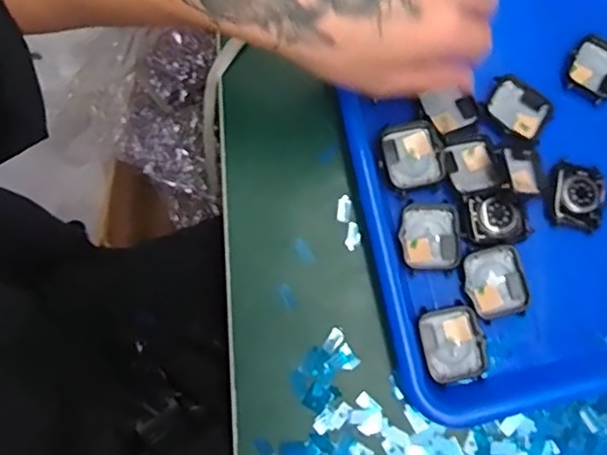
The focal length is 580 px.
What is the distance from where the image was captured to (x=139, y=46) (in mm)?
898

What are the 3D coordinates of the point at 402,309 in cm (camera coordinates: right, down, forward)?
(6.2, 5.1, 35.9)

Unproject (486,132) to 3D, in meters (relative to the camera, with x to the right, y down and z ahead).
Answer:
(0.120, -0.063, 0.371)

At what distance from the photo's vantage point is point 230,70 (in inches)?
15.61

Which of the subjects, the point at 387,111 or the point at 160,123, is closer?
the point at 387,111

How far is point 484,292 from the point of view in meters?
0.362

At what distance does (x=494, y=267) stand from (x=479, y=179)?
57 millimetres

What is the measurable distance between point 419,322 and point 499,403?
0.213ft

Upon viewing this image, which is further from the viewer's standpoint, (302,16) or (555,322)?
(555,322)

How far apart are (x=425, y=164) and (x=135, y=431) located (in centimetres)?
29.1

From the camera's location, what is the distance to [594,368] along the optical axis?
34.5 centimetres

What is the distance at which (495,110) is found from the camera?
1.242 ft

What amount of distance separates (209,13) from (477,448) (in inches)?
11.46

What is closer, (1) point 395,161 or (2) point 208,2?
(2) point 208,2

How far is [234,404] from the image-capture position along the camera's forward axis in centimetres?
35.6

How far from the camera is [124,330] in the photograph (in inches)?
19.78

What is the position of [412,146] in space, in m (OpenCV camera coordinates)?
(0.072, -0.053, 0.373)

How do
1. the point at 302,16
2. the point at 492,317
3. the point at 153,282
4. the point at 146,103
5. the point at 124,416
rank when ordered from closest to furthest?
the point at 302,16
the point at 492,317
the point at 124,416
the point at 153,282
the point at 146,103

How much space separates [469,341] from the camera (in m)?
0.355

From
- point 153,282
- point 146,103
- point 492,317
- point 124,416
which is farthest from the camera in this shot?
point 146,103

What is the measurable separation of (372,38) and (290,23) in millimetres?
41

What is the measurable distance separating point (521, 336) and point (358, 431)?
0.121 meters

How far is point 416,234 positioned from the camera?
0.370 m
